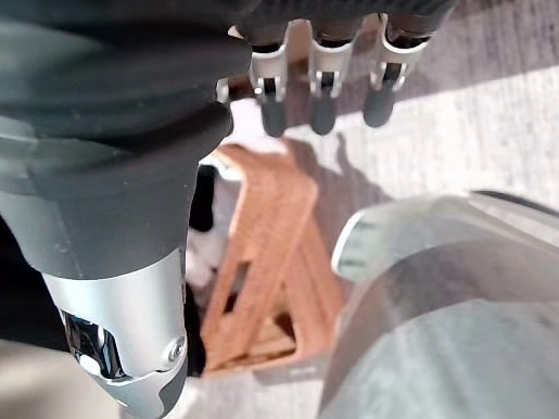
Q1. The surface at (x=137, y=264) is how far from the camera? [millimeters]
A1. Somewhere near 64 millimeters.

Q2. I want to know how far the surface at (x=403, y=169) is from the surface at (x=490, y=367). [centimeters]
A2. roughly 40.5 centimeters

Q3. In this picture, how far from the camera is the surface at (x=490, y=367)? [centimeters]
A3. Its depth is about 11.0 centimeters.

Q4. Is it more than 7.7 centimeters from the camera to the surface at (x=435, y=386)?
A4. yes

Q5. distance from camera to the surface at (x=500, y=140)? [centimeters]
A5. The camera is 41.2 centimeters from the surface at (x=500, y=140).

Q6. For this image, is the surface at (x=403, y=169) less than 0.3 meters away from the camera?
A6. no

